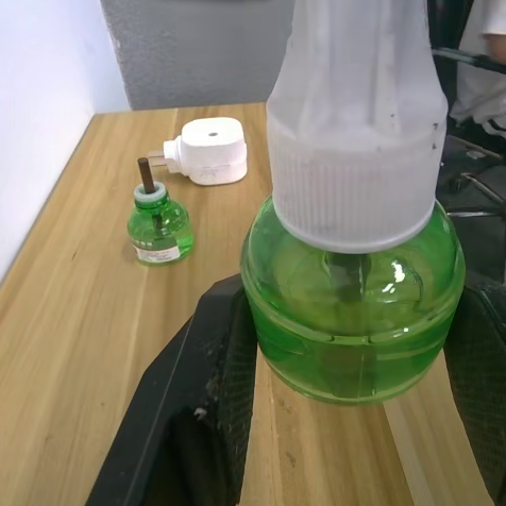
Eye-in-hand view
Which is at a greater distance from the camera, the white cap seen at [358, 104] or the green liquid bottle seen at [159, 230]?
Answer: green liquid bottle
Does a 30mm opening suffice to grasp the green liquid bottle seen at [159, 230] across its width? Reply YES or NO.
Answer: NO
